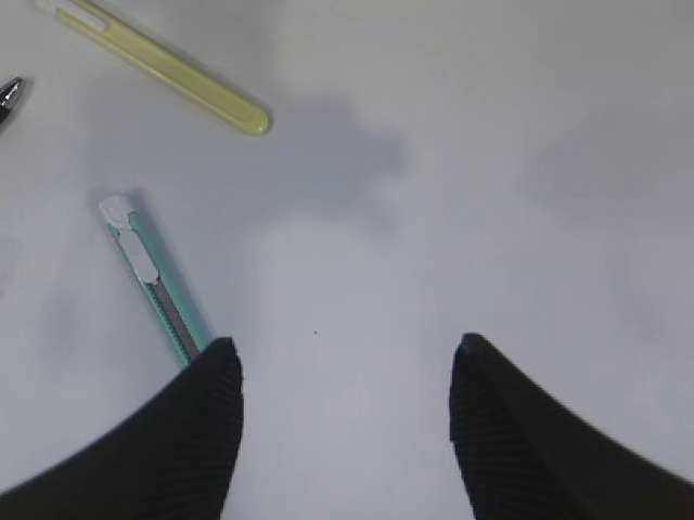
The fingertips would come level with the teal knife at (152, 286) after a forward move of 140 mm.
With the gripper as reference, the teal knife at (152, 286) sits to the left.
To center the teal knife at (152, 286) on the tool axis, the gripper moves 95 mm to the left and 61 mm down.
